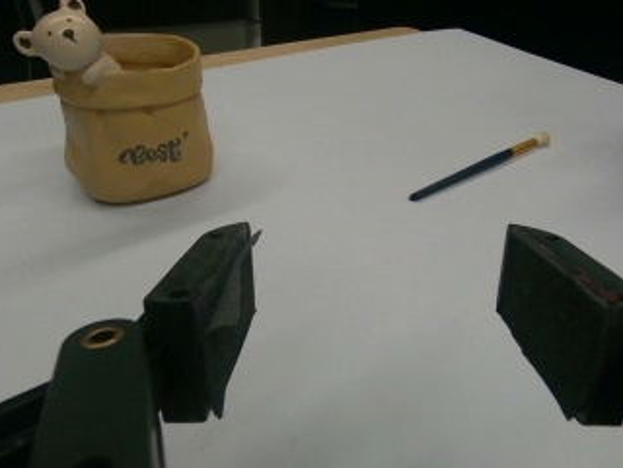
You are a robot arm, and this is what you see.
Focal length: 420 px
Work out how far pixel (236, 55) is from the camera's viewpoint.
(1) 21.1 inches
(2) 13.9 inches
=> (1) 21.1 inches
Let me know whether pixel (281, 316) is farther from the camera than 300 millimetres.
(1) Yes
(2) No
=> (2) No
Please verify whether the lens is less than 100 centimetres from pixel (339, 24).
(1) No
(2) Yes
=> (1) No
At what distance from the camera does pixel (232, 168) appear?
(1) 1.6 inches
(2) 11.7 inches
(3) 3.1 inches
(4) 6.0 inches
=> (2) 11.7 inches
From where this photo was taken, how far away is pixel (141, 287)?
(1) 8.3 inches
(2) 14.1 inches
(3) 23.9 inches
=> (1) 8.3 inches
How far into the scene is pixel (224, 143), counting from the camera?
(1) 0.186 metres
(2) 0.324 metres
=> (2) 0.324 metres
